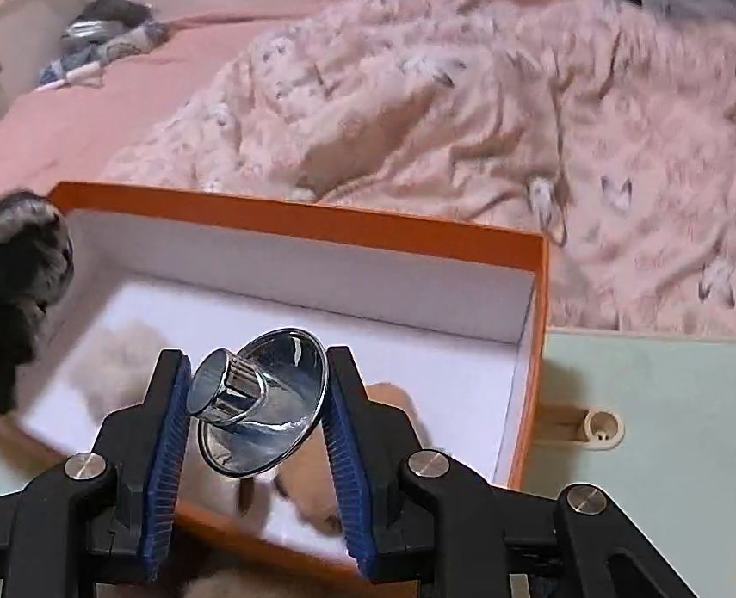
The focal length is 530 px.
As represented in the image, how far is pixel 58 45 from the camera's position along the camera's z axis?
1206mm

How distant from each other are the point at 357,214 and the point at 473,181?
13.25 inches

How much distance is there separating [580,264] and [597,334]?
30.0 centimetres

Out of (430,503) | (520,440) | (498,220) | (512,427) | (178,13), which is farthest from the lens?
(178,13)

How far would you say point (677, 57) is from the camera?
65.8cm

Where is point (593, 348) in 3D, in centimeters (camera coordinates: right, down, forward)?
(10.6, 2.5, 23.2)

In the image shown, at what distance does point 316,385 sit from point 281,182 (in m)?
0.40

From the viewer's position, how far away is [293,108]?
75.7cm

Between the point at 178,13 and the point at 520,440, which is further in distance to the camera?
the point at 178,13

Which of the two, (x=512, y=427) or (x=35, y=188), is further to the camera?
(x=35, y=188)

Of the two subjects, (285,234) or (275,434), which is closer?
(275,434)

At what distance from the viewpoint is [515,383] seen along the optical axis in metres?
0.21

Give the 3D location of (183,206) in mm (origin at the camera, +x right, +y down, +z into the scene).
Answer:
(-84, -42, 228)

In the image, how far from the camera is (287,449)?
0.374ft

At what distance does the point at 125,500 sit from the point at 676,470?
20.7 centimetres

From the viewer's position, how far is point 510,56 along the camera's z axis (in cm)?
59.9

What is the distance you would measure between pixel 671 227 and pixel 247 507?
51.8 centimetres

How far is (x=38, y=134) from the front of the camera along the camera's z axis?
94.7 cm

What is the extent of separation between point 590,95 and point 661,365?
2.021 feet

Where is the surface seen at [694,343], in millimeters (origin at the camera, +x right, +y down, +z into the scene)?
(162, 27, 225)

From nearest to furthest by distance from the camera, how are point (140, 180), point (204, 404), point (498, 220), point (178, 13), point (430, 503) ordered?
point (430, 503), point (204, 404), point (498, 220), point (140, 180), point (178, 13)

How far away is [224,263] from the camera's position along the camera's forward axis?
0.25m

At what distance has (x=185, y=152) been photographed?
73.8cm
